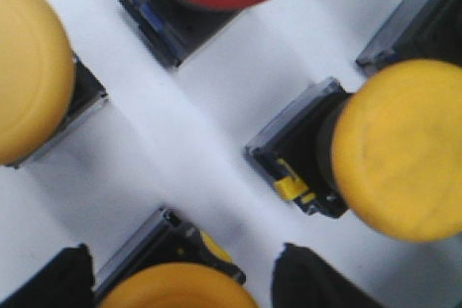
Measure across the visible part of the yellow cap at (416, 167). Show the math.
Real span ≈ 3.7 cm
Endpoints: (416, 60), (416, 241)
Span in the image = 241 − 60 = 181 px
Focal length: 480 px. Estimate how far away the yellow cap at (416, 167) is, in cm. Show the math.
Depth = focal length × real span ÷ span in the image = 480 × 3.7 ÷ 181 = 9.8 cm
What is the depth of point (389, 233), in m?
0.103
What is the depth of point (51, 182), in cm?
16.5
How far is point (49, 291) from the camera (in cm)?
9.3
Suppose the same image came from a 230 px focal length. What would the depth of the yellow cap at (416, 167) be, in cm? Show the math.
Depth = focal length × real span ÷ span in the image = 230 × 3.7 ÷ 181 = 4.7 cm
